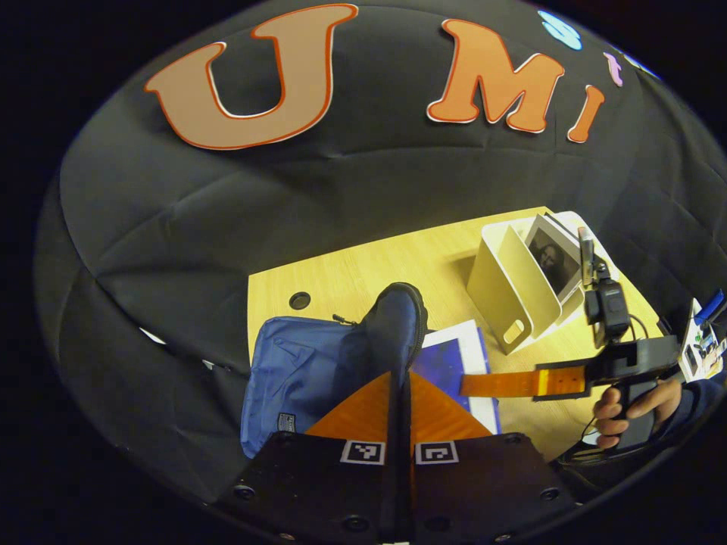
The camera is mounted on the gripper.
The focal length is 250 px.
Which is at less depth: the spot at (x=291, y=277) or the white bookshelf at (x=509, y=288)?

the white bookshelf at (x=509, y=288)

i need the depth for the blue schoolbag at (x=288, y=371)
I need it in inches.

14.1in

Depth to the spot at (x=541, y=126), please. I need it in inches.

15.2in

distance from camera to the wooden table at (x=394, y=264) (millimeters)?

639mm

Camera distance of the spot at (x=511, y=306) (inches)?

15.4in

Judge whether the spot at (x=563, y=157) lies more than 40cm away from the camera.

yes

